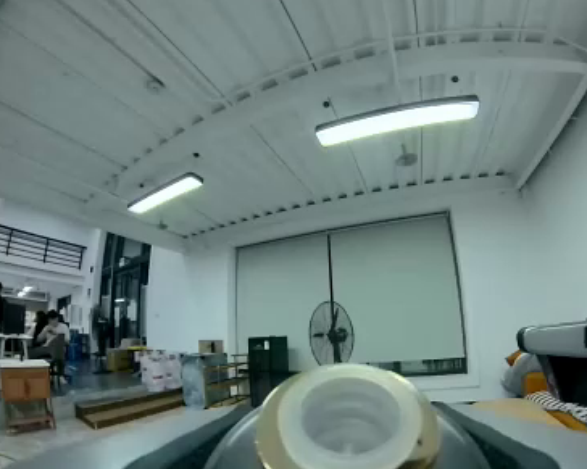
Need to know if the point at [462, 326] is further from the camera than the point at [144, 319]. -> Nope
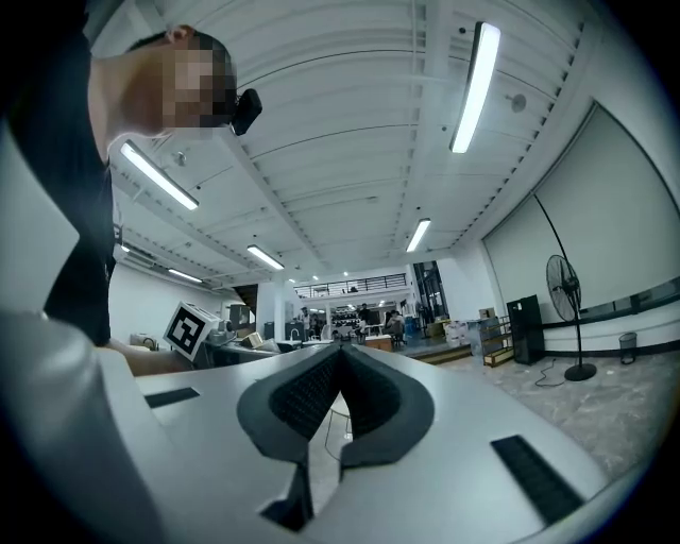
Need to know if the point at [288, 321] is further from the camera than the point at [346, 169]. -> Yep
